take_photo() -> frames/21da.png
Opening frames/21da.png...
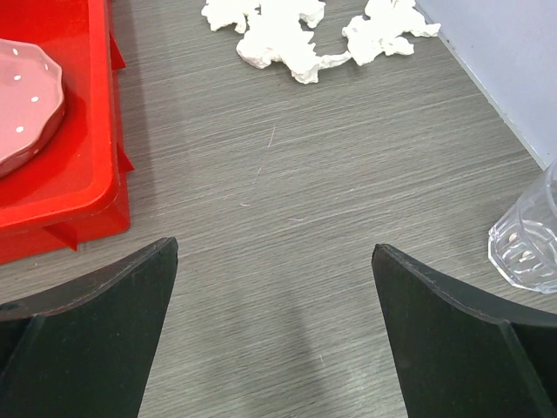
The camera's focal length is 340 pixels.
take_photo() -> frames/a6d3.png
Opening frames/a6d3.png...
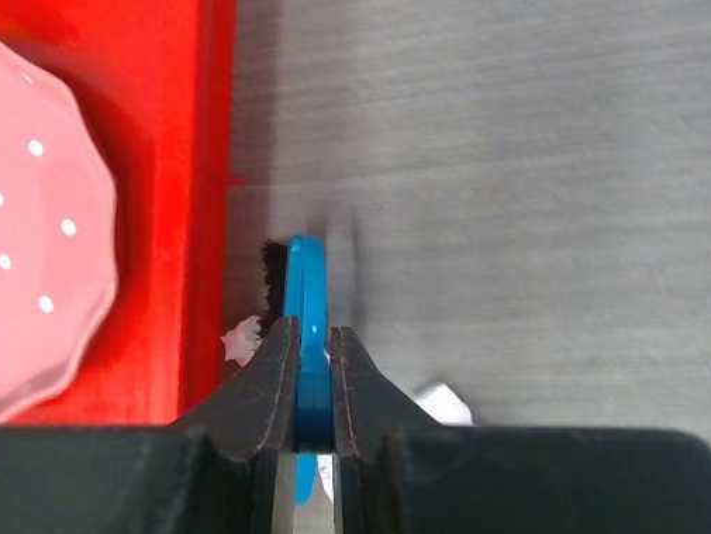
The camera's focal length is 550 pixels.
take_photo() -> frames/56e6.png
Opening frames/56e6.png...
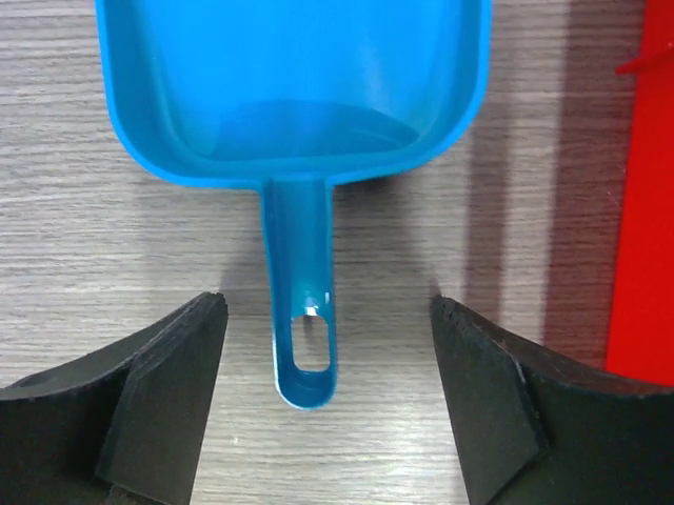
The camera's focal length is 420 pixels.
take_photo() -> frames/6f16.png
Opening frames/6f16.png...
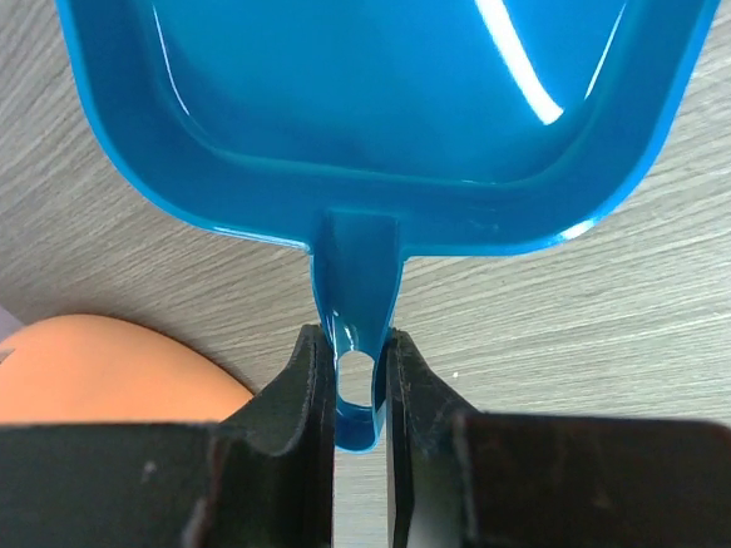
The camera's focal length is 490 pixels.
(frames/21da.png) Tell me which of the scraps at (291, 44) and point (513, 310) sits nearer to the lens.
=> I'd say point (513, 310).
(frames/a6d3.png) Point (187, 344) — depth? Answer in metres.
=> It's 0.237 meters away.
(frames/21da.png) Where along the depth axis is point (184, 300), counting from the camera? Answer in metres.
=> Looks like 0.266 meters.
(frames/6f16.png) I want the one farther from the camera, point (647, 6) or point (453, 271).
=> Point (453, 271), by depth.
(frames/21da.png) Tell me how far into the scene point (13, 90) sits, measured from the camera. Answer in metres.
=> 0.359 meters or so.
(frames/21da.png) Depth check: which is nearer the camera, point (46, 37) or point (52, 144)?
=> Point (52, 144), I think.
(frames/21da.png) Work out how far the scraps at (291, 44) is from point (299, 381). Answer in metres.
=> Roughly 0.337 meters in a straight line.
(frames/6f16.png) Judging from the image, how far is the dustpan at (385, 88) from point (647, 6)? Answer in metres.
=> Approximately 0.055 meters.
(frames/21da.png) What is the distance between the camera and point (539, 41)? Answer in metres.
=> Estimated at 0.334 meters.
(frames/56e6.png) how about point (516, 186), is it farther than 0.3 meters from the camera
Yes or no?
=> No
